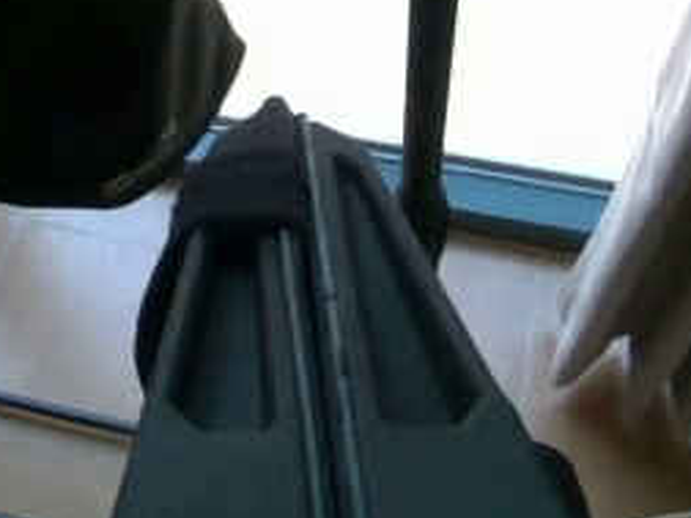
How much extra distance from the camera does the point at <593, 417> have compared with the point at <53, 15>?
approximately 0.76 m
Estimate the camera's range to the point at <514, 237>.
approximately 1.39 m
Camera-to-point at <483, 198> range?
approximately 1.37 m
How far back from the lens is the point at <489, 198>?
approximately 1.37 m
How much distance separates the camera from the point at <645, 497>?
approximately 1.24 m
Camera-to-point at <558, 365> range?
approximately 1.27 m
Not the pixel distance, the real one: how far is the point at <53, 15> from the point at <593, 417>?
approximately 0.99 m
